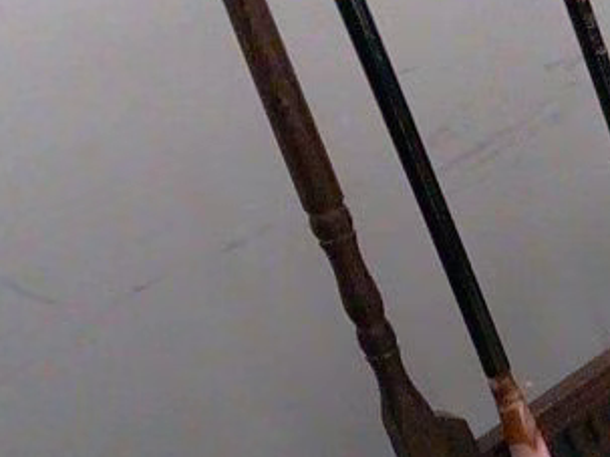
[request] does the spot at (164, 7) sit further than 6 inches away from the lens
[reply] yes
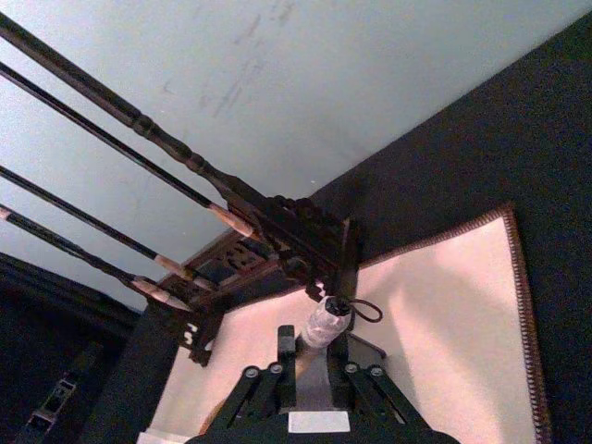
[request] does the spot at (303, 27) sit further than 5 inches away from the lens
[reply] yes
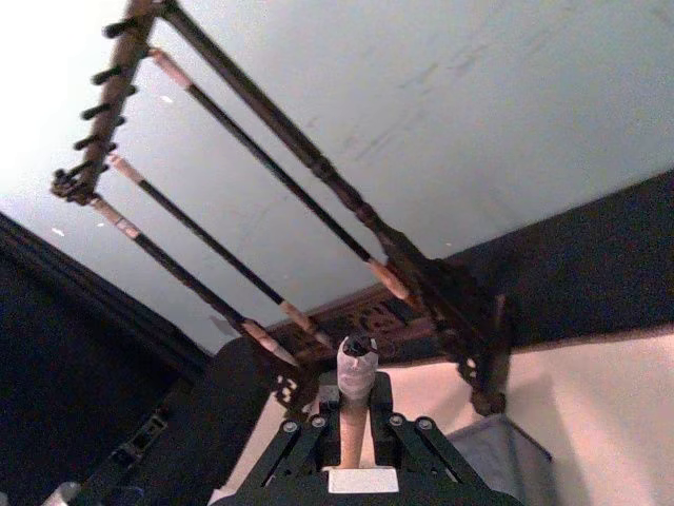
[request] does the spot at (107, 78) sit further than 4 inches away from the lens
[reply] yes
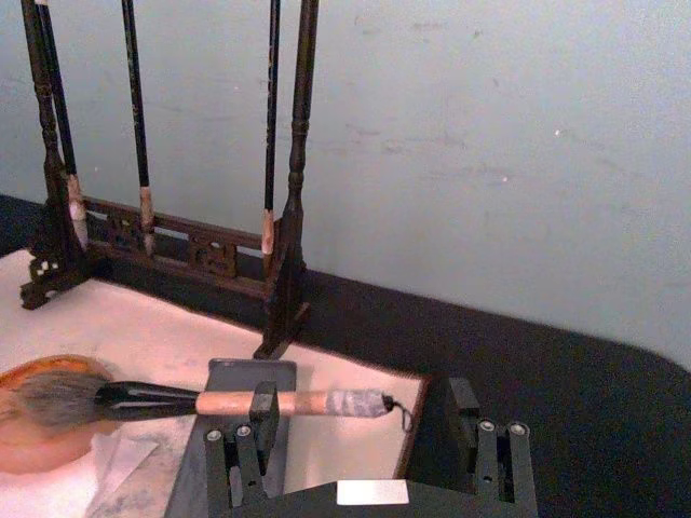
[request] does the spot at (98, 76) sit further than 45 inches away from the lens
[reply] no
